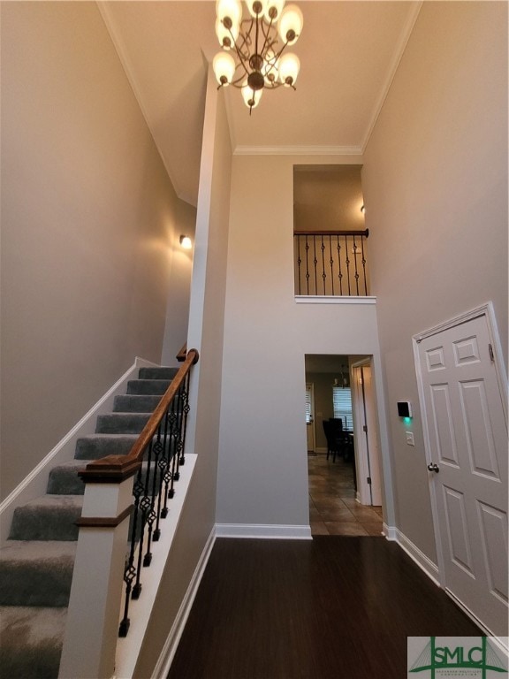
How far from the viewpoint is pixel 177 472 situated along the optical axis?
1.92 meters

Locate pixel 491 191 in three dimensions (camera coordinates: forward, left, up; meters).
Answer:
(1.70, -1.53, 0.95)

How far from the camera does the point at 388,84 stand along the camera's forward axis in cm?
317

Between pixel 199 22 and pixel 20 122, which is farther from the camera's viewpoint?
pixel 199 22

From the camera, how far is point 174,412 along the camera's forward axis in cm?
197

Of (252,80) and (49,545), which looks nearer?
(49,545)

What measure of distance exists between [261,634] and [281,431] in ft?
5.57

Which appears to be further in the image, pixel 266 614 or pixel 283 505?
pixel 283 505

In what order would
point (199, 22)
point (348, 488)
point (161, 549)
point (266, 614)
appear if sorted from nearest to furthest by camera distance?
point (161, 549) → point (266, 614) → point (199, 22) → point (348, 488)

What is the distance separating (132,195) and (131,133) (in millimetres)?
690

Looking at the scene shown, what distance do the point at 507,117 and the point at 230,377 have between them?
312 centimetres

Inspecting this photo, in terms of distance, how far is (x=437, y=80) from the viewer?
7.47 feet

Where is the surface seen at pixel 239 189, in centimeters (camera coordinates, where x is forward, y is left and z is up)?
(396, 22, 224)

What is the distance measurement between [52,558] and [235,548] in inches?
73.6

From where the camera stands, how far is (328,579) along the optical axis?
2252mm

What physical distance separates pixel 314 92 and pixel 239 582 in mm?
5283

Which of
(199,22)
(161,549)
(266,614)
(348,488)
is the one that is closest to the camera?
(161,549)

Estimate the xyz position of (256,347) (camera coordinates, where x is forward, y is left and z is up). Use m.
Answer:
(3.43, -0.03, -0.11)

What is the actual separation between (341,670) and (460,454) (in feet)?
5.08

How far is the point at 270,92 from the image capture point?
130 inches

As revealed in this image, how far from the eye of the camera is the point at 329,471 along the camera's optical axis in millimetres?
6273

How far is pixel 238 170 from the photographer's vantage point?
13.2ft

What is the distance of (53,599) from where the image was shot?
136 centimetres
